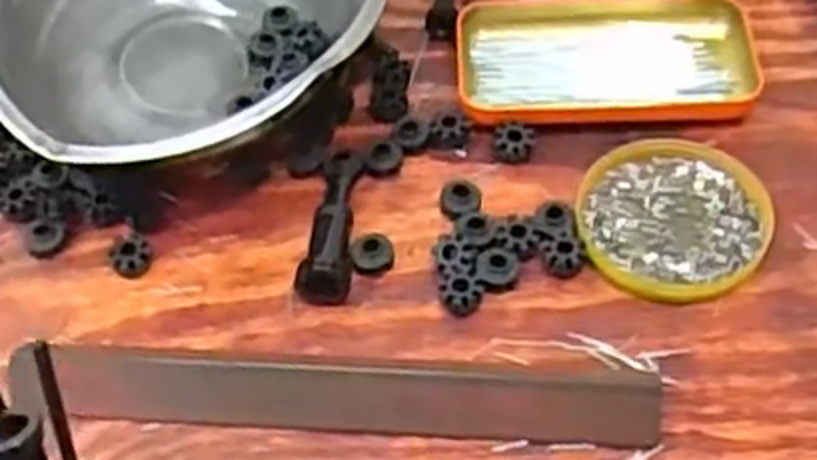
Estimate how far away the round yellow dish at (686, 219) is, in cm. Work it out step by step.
Endpoints: (575, 219), (776, 219)
True size ≈ 8.9 cm
Size in pixels = 776 − 575 = 201 px
Focal length ≈ 1150 px
Depth = focal length × true size / size in pixels = 1150 × 8.9 / 201 = 50.9 cm
